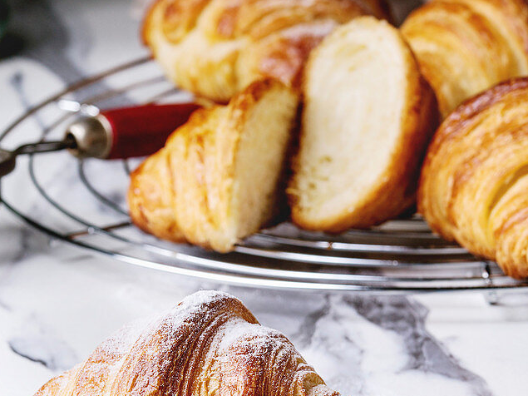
**How wide must the gripper open to fit around the croissant interior crumb at (360, 129) in centimeters?**
5.5 cm.

**I'd like the real length of the croissant interior crumb at (360, 129), please. (Unit: centimeters)**
9.3 cm.

